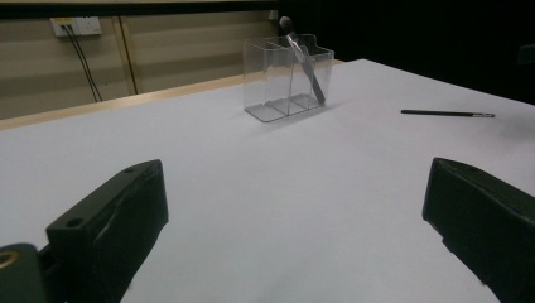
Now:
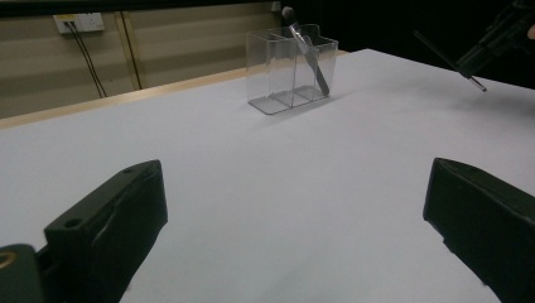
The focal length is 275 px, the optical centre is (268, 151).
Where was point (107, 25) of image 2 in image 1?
[105, 30]
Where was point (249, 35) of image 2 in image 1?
[246, 44]
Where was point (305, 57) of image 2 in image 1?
[302, 66]
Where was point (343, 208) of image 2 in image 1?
[338, 217]
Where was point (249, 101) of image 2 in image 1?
[245, 108]
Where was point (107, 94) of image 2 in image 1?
[103, 97]
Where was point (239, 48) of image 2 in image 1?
[236, 55]
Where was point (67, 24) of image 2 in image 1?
[64, 27]
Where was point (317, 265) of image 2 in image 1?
[311, 274]
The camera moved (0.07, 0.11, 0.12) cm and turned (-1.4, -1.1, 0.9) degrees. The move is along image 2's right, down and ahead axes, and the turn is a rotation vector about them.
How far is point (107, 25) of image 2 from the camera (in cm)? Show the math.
Same point in image 1: (105, 30)
Lens distortion: small
With the camera's turn undone = (105, 30) rotated by (1.4, 1.1, -0.9) degrees = (108, 26)
Parallax in x = 108 - 107 = 1 px, too small to triangulate
Estimated depth ≈ 122.4 cm
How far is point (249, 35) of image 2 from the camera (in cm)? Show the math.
Same point in image 1: (246, 44)
Lens distortion: small
With the camera's turn undone = (246, 44) rotated by (1.4, 1.1, -0.9) degrees = (249, 37)
Parallax in y = 37 - 35 = 2 px, too small to triangulate
Estimated depth ≈ 36.4 cm
